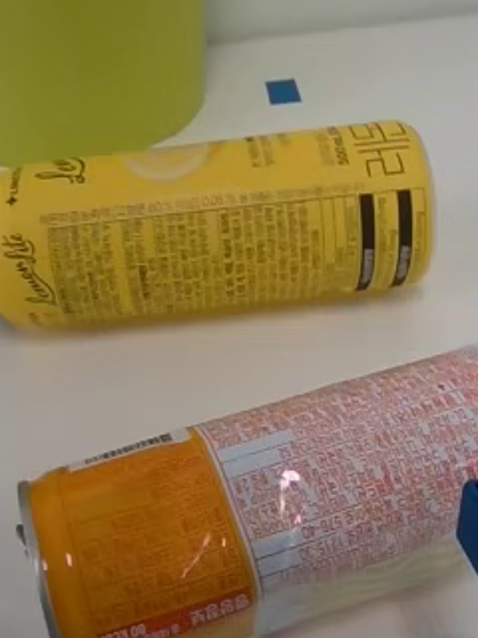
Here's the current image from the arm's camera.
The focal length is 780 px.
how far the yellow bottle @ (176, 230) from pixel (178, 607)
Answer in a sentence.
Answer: The segment joining the yellow bottle @ (176, 230) and pixel (178, 607) has a length of 6 inches.
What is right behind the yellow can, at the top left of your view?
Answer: A large yellow-green object
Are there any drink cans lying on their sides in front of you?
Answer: Yes, there are.
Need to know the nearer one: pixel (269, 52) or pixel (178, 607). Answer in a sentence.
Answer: Comparing pixel (269, 52) and pixel (178, 607), the smaller distance from the camera belongs to pixel (178, 607).
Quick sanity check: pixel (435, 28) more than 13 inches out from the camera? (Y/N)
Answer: Y
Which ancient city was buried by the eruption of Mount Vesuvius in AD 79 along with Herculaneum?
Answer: Pompeii was buried along with Herculaneum.
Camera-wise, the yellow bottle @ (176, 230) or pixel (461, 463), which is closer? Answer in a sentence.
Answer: Out of the yellow bottle @ (176, 230) and pixel (461, 463), closest to the camera is pixel (461, 463).
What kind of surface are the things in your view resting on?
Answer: A smooth white surface
